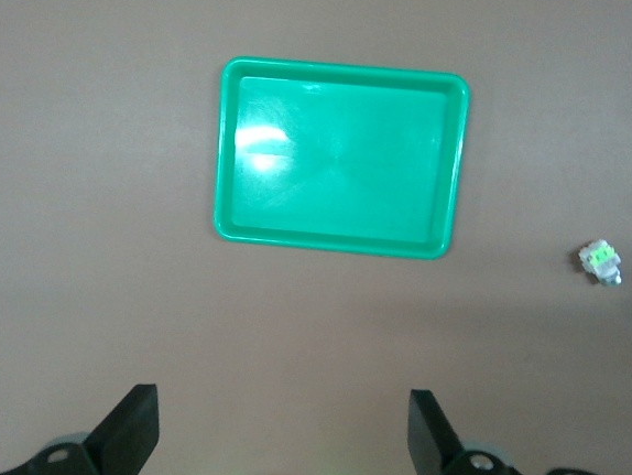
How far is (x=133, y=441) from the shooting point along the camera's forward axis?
0.127 metres

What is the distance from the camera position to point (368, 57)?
60.0 centimetres

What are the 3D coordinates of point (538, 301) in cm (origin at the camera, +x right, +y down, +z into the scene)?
(33.4, 9.6, 63.7)

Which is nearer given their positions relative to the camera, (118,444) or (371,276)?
(118,444)

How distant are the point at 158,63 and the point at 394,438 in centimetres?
66.8

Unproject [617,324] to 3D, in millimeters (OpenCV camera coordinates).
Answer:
(454, 131, 639)

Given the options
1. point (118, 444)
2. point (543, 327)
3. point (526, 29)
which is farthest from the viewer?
point (543, 327)

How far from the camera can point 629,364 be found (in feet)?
2.120

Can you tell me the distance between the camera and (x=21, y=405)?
2.215 feet

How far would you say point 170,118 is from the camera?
0.616 m

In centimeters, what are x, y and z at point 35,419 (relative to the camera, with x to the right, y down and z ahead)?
(-46.0, 29.8, 67.8)

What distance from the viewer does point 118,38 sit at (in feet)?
1.982

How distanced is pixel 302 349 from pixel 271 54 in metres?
0.434

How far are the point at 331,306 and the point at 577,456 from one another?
0.461m

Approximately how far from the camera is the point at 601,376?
64.9 cm

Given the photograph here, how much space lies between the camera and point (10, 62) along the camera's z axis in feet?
2.005

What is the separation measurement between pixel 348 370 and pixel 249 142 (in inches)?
14.75

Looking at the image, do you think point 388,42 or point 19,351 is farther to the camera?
point 19,351

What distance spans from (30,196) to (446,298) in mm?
643

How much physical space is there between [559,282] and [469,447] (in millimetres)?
294

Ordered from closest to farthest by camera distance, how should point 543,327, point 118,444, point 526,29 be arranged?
1. point 118,444
2. point 526,29
3. point 543,327

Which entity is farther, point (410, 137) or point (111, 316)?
point (111, 316)

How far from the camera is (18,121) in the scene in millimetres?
621
